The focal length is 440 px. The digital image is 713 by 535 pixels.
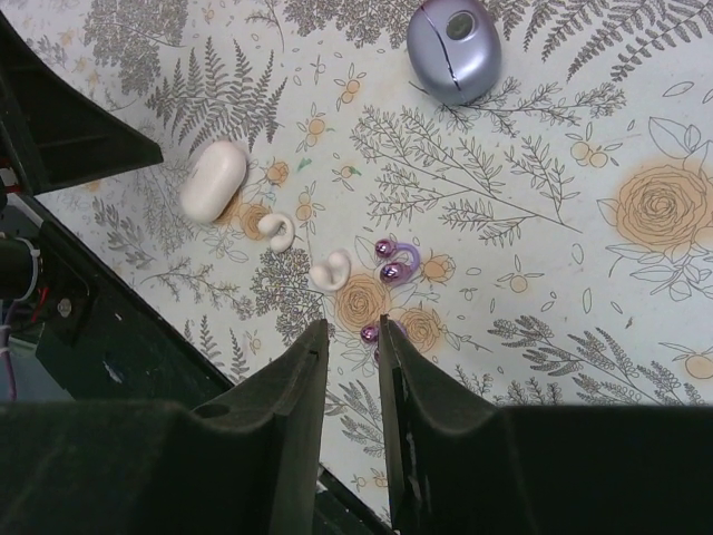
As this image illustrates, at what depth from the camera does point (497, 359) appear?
244 mm

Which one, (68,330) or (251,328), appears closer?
(251,328)

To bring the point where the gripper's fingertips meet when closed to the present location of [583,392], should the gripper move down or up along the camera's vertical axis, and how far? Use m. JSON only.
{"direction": "down", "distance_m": 0.043}

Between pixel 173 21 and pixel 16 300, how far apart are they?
1.044ft

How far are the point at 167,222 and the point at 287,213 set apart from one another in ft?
0.415

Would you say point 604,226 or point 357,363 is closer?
point 604,226

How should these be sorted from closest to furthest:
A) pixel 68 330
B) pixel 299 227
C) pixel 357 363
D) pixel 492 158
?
pixel 492 158 < pixel 357 363 < pixel 299 227 < pixel 68 330

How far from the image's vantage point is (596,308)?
0.731ft

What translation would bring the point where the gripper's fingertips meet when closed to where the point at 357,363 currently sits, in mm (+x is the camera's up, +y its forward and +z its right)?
(-40, 135, 1)

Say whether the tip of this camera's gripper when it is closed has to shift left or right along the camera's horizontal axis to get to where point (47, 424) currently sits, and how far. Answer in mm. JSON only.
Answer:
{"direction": "left", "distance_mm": 22}

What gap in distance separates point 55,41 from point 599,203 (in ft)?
1.834

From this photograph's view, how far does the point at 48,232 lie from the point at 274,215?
30.5 centimetres

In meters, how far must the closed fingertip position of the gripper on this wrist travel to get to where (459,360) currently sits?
0.125

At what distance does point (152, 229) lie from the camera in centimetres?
38.2

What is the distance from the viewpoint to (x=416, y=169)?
0.272 meters

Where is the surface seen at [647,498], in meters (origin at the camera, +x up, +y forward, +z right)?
(-0.015, 0.030, 0.020)

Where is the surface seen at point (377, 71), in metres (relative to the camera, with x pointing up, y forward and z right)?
(0.132, 0.288, 0.013)

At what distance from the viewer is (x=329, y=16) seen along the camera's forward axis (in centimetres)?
30.7

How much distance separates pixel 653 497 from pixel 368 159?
10.76 inches

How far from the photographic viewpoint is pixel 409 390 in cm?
8.6

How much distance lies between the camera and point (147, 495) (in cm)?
3.2

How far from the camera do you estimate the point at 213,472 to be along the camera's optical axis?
1.80 inches

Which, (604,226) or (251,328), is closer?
(604,226)

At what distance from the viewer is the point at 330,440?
0.953 ft

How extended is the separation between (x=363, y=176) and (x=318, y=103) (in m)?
0.068

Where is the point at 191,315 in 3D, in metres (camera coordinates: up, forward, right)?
(-0.035, 0.355, -0.135)

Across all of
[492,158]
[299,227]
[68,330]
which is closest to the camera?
[492,158]
